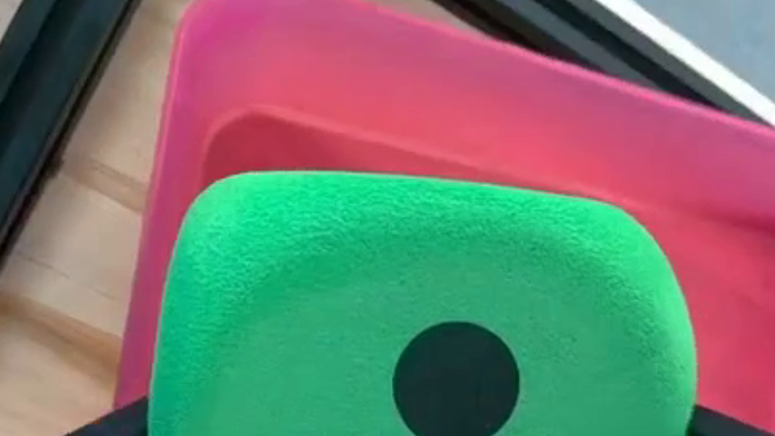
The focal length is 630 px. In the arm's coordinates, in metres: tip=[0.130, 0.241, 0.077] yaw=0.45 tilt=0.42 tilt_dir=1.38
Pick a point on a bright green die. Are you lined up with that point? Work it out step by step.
Bright green die: pixel (424, 429)
Spot straight below the gripper: (408, 408)
Gap right in the picture ≈ -0.007 m, after correcting for the viewing angle (in raw pixels, the point is right of the landing spot)
Gap up in the picture ≈ 0.002 m
Picture right, in the arm's axes = (cos(yaw), sin(yaw)) = (cos(0.45), sin(0.45)) = (0.900, 0.435)
Picture up, in the arm's axes = (-sin(yaw), cos(yaw)) = (-0.435, 0.900)
Move = gap right × picture right + gap up × picture up = -0.007 × (0.900, 0.435) + 0.002 × (-0.435, 0.900) = (-0.007, -0.001) m
Goal = tip + move = (0.130, 0.241) + (-0.007, -0.001) = (0.123, 0.240) m
Length of the move = √((-0.007)² + (-0.001)²) = 0.007 m
Lined up (within 0.02 m)? 0.007 < 0.02, so yes
